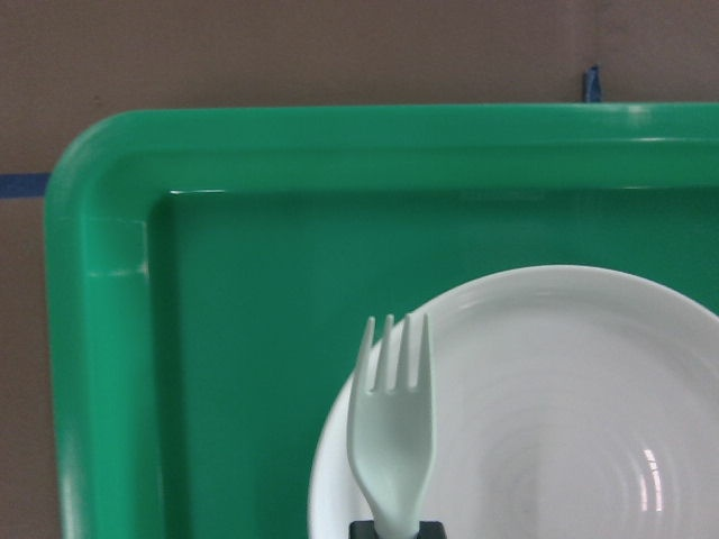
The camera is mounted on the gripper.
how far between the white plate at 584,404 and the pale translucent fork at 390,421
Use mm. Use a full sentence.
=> As the crow flies, the white plate at 584,404 to the pale translucent fork at 390,421 is 100 mm.
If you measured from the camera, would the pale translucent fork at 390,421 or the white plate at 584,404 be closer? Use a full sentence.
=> In the depth comparison of the pale translucent fork at 390,421 and the white plate at 584,404, the closer one is the pale translucent fork.
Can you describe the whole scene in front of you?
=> A green tray with raised, rounded edges sits on a brown surface marked with blue strips. A round white plate lies in the tray, partly cut off by the edge of the view. A pale fork is in front of the plate, its tines pointing away from my dark gripper at the bottom of the view.
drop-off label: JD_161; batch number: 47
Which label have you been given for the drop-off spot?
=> The drop-off label is JD_161.
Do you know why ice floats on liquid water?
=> Ice floats because water expands as it freezes, making ice less dense than liquid water.
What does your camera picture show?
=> It shows a pale fork over a white plate in a green tray, with part of my dark gripper at the bottom edge.
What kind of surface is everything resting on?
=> A brown surface with blue tape-like strips.
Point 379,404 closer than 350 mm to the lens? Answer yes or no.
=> Yes
